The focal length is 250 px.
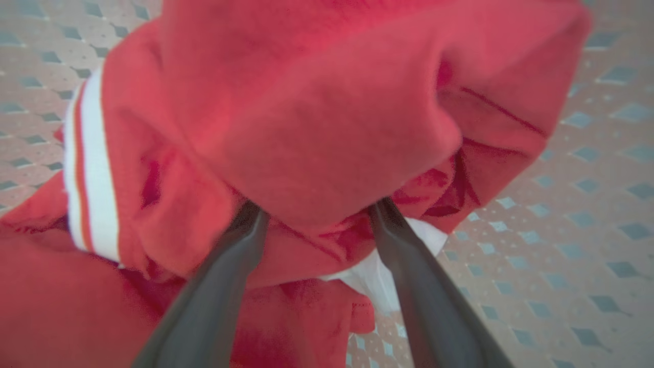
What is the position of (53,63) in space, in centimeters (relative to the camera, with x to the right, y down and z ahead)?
(-11.8, -4.9, 9.9)

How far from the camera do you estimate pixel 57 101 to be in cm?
11.1

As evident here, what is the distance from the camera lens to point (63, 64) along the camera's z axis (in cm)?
10.3

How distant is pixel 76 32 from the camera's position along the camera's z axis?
0.326ft

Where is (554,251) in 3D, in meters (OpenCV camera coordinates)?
(0.080, 0.027, 0.085)

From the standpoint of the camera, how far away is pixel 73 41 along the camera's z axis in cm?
10.0

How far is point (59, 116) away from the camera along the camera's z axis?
0.116m

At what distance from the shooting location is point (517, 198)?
0.102m

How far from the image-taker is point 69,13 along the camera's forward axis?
9.2 cm

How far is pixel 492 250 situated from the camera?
105mm

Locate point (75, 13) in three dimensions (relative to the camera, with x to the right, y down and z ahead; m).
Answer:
(-0.103, -0.066, 0.094)

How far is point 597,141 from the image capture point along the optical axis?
0.075 metres
